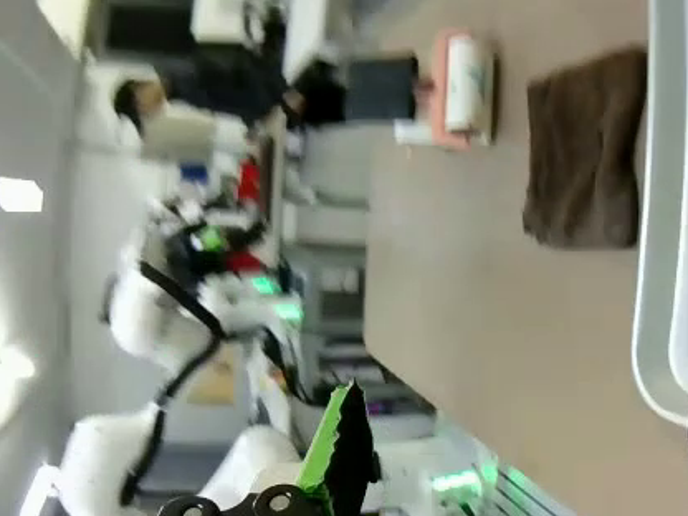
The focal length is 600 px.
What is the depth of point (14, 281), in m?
3.670
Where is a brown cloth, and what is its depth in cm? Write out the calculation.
Location: (586, 108)
Edge pixels: (580, 246), (588, 63)
Size in pixels = sqrt((588 - 580)^2 + (246 - 63)^2) = 183 px
Real size: about 16.4 cm
Distance = focal length * real size / size in pixels = 600 * 16.4 / 183 = 53.8 cm
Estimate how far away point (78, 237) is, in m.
5.211
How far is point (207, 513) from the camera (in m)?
0.085
